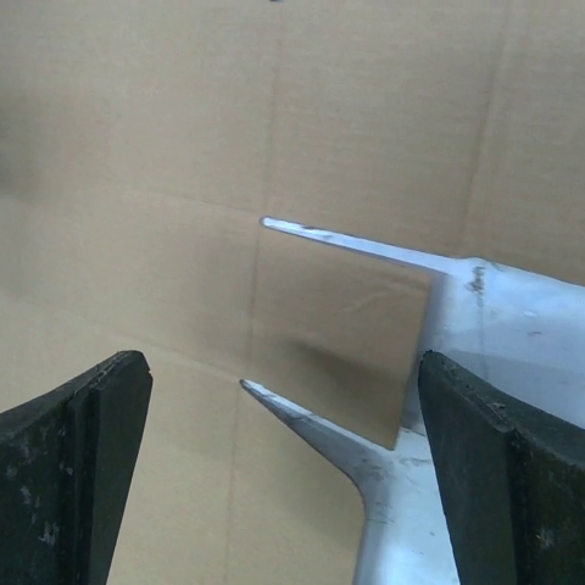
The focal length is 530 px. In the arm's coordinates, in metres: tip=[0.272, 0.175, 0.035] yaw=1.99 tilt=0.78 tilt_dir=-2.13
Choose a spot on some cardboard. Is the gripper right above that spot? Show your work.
Cardboard: at (568, 139)
Spot straight below the gripper: (319, 339)
Error right in the image ≈ 0.066 m
Error up in the image ≈ 0.059 m
Image right, in the arm's axes = (cos(yaw), sin(yaw)) = (cos(1.99), sin(1.99)) = (-0.407, 0.913)
Image up, in the arm's axes = (-sin(yaw), cos(yaw)) = (-0.913, -0.407)
Move = error right × image right + error up × image up = 0.066 × (-0.407, 0.913) + 0.059 × (-0.913, -0.407) = (-0.081, 0.036) m
Goal = tip + move = (0.272, 0.175) + (-0.081, 0.036) = (0.191, 0.211) m
Distance to move = √((-0.081)² + 0.036²) = 0.089 m
Lined up (within 0.02 m)? 0.089 ≥ 0.02, so no
